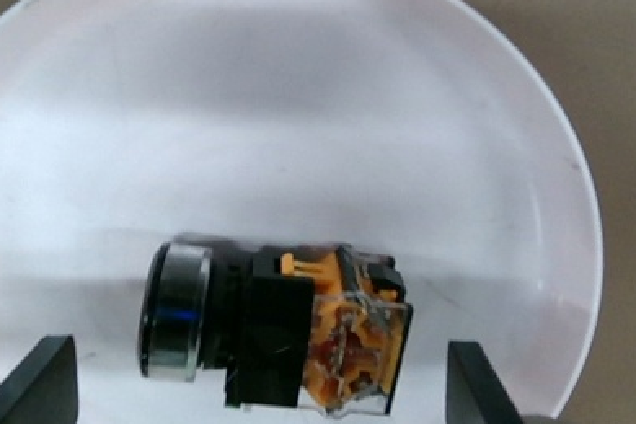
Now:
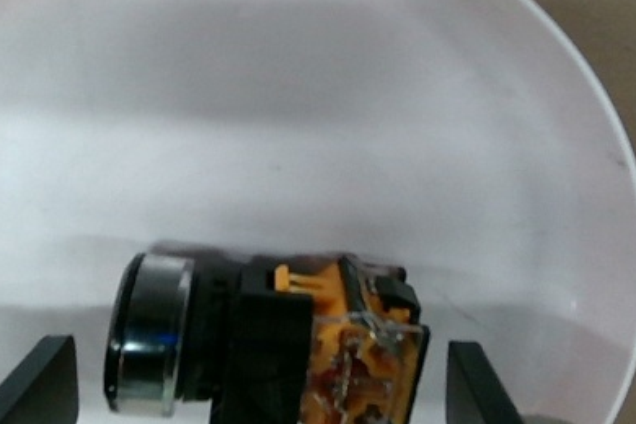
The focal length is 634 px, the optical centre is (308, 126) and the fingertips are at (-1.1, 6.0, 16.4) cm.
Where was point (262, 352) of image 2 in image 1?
[270, 325]
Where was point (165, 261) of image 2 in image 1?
[187, 250]
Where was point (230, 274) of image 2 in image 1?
[243, 261]
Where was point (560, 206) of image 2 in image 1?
[525, 203]
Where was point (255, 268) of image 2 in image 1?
[264, 255]
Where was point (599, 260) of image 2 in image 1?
[559, 250]
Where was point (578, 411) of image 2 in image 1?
[543, 381]
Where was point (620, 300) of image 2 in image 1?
[577, 285]
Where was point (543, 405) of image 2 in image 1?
[516, 377]
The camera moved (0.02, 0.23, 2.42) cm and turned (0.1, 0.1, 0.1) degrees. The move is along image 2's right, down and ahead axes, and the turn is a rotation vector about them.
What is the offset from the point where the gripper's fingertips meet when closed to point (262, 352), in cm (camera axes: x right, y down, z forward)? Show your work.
Match in image 1: (270, 325)
Lens distortion: small
Without the rotation = (270, 325) rotated by (-0.1, -0.1, -0.1) degrees = (269, 326)
Shift in y = 326 - 352 = -26 px
Pixels from centre = 326 - 126 = 200 px
Depth = (focal length * move down - pixels from centre * move ahead) / shift = (634 * 0.23 - 200 * 2.42) / (-26) = (145.82 - 484) / (-26) = -338.18 / (-26) = 13.0 cm
Right of the camera = (x - centre x) * depth / focal length = (262 - 308) * 13.0 / 634 = -0.9 cm
Down from the camera = (y - centre y) * depth / focal length = (352 - 126) * 13.0 / 634 = 4.6 cm
From the fingertips = (right, down, depth) - fingertips = (-0.9, 4.6, 13.0) - (-1.1, 6.0, 16.4) = (0.2, -1.4, -3.4) cm
Between the fingers? maybe
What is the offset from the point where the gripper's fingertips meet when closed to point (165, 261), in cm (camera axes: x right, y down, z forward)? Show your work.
Match in image 1: (187, 250)
Lens distortion: small
Without the rotation = (187, 250) rotated by (-0.1, -0.1, -0.1) degrees = (186, 251)
Shift in x = 186 - 165 = 21 px
Pixels from centre = 186 - 308 = -122 px
Depth = (focal length * move right - pixels from centre * move ahead) / shift = (634 * 0.02 - (-122) * 2.42) / 21 = (12.68 - (-295.24)) / 21 = 307.92 / 21 = 14.7 cm
Right of the camera = (x - centre x) * depth / focal length = (165 - 308) * 14.7 / 634 = -3.3 cm
Down from the camera = (y - centre y) * depth / focal length = (261 - 126) * 14.7 / 634 = 3.1 cm
From the fingertips = (right, down, depth) - fingertips = (-3.3, 3.1, 14.7) - (-1.1, 6.0, 16.4) = (-2.2, -2.9, -1.7) cm
Between the fingers? no
